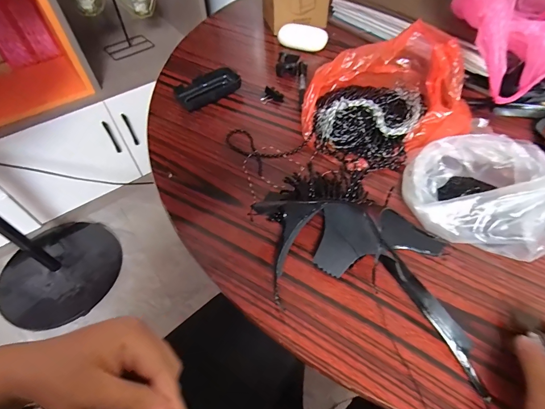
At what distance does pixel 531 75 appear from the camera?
445 millimetres

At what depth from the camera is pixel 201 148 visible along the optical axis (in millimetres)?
470

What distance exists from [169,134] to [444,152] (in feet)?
1.26

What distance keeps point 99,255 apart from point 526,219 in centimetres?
120.4

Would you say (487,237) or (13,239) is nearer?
(487,237)

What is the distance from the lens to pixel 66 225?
45.59 inches

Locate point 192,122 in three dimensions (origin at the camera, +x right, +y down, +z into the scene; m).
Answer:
(-0.127, -0.129, 0.494)

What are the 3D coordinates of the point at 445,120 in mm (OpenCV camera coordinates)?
(236, -115, 424)

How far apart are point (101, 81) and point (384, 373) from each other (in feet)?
3.88

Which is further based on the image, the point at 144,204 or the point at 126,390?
the point at 144,204

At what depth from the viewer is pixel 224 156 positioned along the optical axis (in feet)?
1.50

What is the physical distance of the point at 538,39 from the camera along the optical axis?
0.42 m

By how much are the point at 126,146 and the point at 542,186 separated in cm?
114.1

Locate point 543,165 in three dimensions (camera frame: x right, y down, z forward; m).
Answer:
(0.291, -0.042, 0.332)

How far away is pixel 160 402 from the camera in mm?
218

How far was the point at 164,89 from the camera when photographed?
51.4 cm

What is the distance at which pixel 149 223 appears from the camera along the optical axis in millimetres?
1256

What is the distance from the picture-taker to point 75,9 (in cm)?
96.3

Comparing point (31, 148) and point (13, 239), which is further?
point (13, 239)

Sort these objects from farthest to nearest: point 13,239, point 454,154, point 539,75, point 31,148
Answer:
point 13,239
point 31,148
point 539,75
point 454,154

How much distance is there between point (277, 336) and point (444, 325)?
0.16m

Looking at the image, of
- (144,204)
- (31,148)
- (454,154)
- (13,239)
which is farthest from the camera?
(144,204)

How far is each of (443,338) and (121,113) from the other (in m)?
1.07
